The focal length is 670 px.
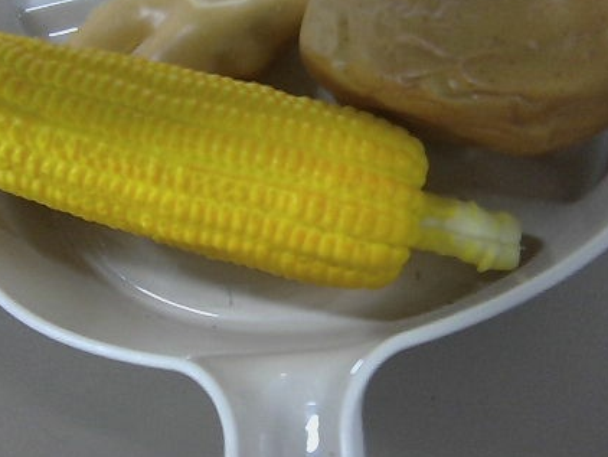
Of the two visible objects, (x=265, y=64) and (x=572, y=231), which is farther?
(x=265, y=64)

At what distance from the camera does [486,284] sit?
20.2cm

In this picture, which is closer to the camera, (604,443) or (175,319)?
(175,319)

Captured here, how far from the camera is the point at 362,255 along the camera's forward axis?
0.603ft

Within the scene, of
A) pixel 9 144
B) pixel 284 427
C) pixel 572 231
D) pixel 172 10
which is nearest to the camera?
pixel 284 427

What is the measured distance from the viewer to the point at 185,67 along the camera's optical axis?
0.214 metres

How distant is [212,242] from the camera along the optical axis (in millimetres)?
185

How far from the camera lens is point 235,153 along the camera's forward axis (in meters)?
0.182

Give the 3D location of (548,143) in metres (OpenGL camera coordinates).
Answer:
(0.063, 0.022, -0.180)

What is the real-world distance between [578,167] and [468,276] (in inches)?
1.77

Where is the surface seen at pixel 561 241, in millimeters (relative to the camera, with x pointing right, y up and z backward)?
(72, -4, -196)

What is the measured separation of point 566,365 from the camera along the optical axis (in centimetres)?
24.6

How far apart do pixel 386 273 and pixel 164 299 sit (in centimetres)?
7.9

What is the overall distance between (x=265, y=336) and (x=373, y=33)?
0.098 m

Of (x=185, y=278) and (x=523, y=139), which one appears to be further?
(x=185, y=278)

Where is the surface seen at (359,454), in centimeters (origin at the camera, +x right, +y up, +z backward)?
(1.2, -5.0, -14.9)

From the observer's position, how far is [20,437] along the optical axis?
27.3cm

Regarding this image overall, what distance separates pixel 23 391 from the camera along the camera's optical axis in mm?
275

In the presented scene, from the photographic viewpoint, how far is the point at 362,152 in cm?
18.1

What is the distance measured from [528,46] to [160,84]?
0.097 meters

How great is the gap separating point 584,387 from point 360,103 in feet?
0.439

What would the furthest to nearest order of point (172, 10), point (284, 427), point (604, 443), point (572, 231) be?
1. point (604, 443)
2. point (172, 10)
3. point (572, 231)
4. point (284, 427)

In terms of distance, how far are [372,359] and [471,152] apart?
8.0 cm
